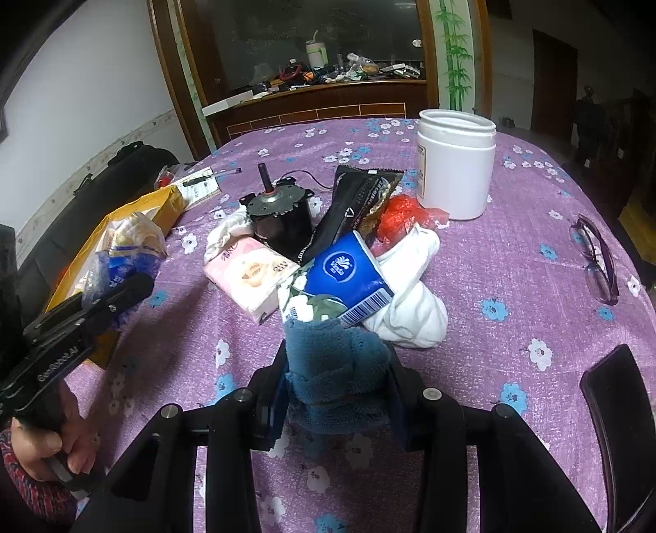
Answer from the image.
The point at [324, 101] has a depth from the camera of 36.8 inches.
The real-world distance between the point at [264, 118] and the point at [349, 325] is approximately 51.7 inches.
The actual distance between the point at [534, 345] and the point at [155, 107] is close to 82.6 inches.
How much farther the point at [518, 128] is than the point at [264, 118] from the camera: 65.0 inches.
The depth of the point at [534, 345] is 5.5 inches.
Seen from the camera, the point at [356, 113] lies at a depth of 37.6 inches.
